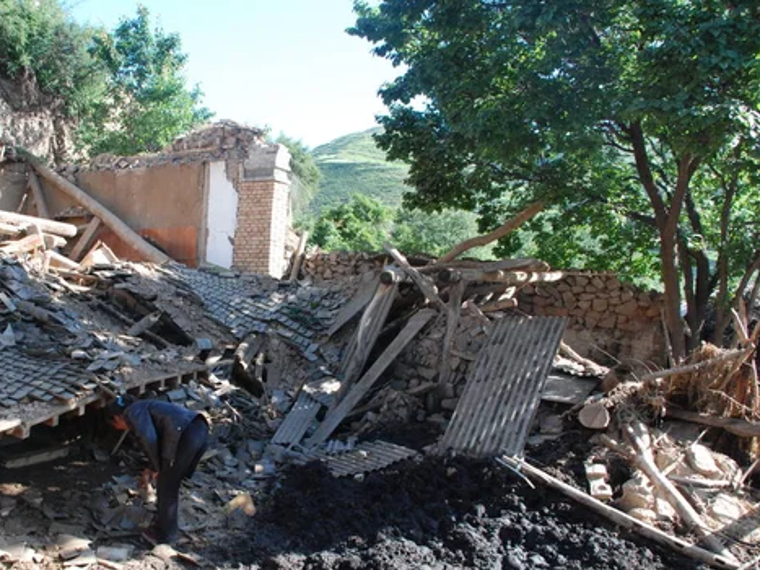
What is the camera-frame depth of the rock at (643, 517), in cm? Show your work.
Opposite edges: (630, 509), (656, 519)
True span across the view ≈ 24.1 cm
Apparent span = sqrt((656 - 630)^2 + (519 - 509)^2) = 28 px
Focal length ≈ 710 px
Depth = focal length * true span / apparent span = 710 * 24.1 / 28 = 611.1 cm
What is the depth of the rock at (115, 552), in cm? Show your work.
Opposite edges: (95, 553), (132, 553)
True span across the view ≈ 31.5 cm
Apparent span = 132 - 95 = 37 px
Depth = focal length * true span / apparent span = 710 * 31.5 / 37 = 604.5 cm
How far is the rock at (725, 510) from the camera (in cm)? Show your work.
Opposite edges: (712, 517), (738, 498)
True span across the view ≈ 27.4 cm
Apparent span = sqrt((738 - 712)^2 + (517 - 498)^2) = 32 px
Depth = focal length * true span / apparent span = 710 * 27.4 / 32 = 607.9 cm
